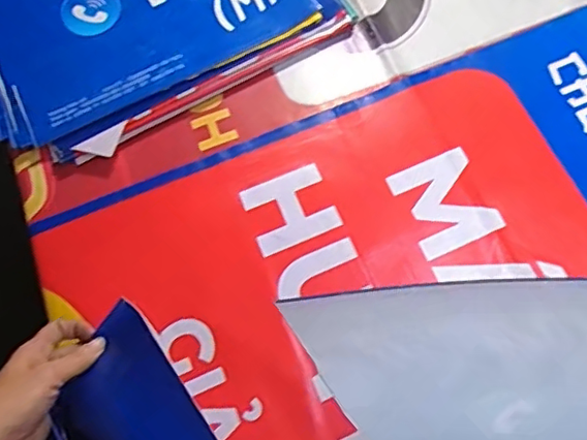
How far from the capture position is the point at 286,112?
721 mm

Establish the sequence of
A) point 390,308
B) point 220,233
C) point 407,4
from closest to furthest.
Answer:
point 390,308, point 220,233, point 407,4

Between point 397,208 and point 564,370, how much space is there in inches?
12.19

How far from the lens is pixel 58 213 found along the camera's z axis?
0.687 metres

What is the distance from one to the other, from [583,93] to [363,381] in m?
0.488

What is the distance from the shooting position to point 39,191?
27.42 inches

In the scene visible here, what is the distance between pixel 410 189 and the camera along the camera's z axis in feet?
2.177

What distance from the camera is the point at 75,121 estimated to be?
27.88 inches

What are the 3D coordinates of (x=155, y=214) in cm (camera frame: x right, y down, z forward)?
(-15.7, -0.8, 69.2)

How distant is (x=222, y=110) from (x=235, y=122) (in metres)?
0.023

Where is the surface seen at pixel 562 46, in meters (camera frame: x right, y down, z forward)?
(0.348, -0.223, 0.712)

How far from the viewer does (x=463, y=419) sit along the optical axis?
1.445 ft

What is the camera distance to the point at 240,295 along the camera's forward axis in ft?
2.101

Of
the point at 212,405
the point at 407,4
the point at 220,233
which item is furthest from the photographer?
the point at 407,4

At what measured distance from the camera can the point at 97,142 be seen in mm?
697

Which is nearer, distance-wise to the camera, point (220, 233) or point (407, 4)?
point (220, 233)

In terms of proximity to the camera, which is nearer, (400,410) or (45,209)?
(400,410)

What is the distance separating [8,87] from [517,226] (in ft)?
2.046

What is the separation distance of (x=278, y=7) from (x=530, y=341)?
21.79 inches

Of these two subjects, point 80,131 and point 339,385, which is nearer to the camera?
point 339,385

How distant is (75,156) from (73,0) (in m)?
0.237

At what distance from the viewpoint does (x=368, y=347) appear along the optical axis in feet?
1.304

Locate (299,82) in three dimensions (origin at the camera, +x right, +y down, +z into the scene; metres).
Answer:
(0.008, -0.174, 0.726)
